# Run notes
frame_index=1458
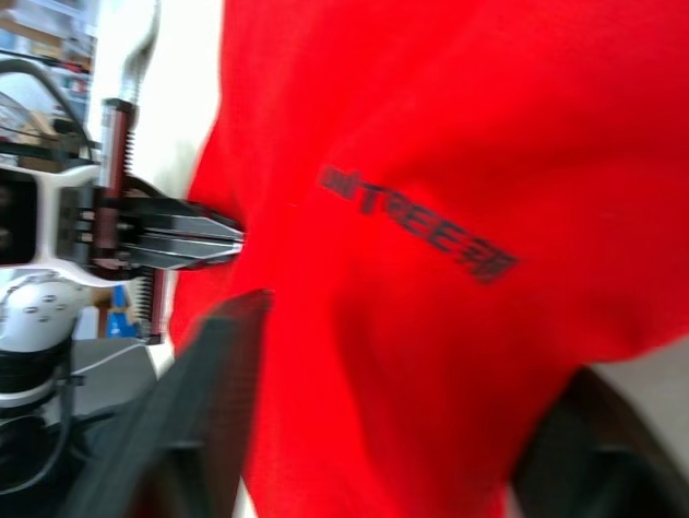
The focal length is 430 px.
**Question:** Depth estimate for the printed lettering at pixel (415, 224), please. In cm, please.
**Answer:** 9.4 centimetres

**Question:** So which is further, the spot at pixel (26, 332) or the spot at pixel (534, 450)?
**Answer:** The spot at pixel (26, 332)

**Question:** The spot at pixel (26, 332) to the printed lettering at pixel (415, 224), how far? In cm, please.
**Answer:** 33.4 centimetres

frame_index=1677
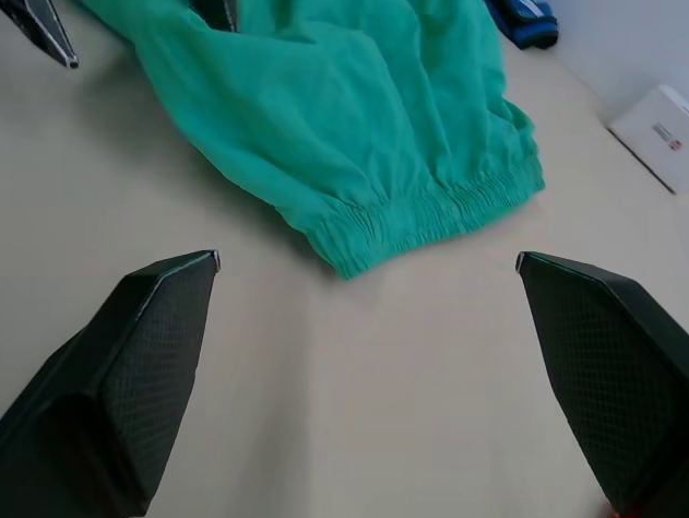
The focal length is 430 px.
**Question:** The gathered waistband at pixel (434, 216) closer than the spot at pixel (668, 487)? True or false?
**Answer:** False

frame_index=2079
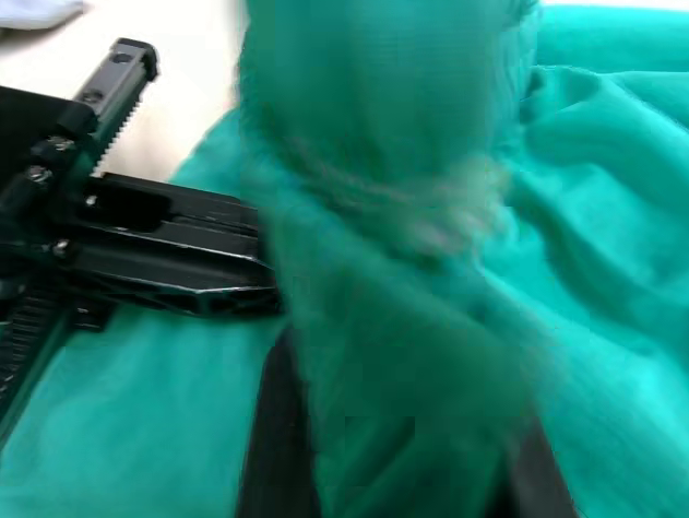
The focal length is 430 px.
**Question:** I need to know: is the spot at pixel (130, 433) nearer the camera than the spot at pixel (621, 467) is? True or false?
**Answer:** False

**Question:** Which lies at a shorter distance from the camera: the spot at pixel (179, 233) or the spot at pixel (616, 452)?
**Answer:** The spot at pixel (616, 452)

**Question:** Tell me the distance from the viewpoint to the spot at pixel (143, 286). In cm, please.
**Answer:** 10.2 centimetres

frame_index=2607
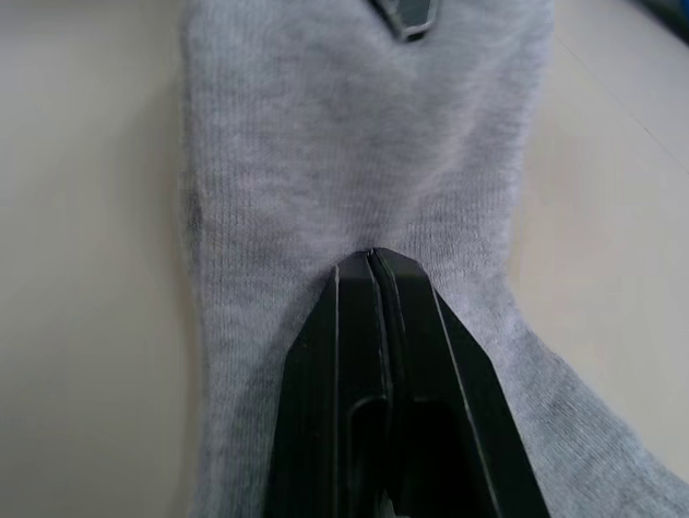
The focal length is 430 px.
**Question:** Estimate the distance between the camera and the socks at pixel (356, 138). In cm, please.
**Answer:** 8.5 centimetres

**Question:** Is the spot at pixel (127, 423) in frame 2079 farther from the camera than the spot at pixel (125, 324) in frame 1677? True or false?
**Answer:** True

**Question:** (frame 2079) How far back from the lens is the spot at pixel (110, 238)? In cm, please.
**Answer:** 10.5 centimetres

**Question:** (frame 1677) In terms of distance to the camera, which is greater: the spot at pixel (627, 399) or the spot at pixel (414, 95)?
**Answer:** The spot at pixel (414, 95)

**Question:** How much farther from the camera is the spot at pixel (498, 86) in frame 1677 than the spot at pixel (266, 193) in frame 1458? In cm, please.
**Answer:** 12.1 centimetres

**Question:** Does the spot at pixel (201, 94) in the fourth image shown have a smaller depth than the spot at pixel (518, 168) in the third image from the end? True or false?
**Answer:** True

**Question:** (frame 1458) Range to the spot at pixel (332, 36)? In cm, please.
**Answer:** 13.3 centimetres

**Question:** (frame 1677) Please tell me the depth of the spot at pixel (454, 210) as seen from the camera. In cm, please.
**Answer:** 23.5 centimetres

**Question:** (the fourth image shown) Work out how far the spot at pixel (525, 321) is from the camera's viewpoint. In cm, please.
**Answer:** 10.2 centimetres

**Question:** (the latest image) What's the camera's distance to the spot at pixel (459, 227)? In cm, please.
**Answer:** 10.0 centimetres

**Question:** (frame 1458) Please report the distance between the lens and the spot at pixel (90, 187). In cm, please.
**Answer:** 19.7 centimetres

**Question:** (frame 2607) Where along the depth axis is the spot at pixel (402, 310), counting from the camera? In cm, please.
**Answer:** 6.7 centimetres

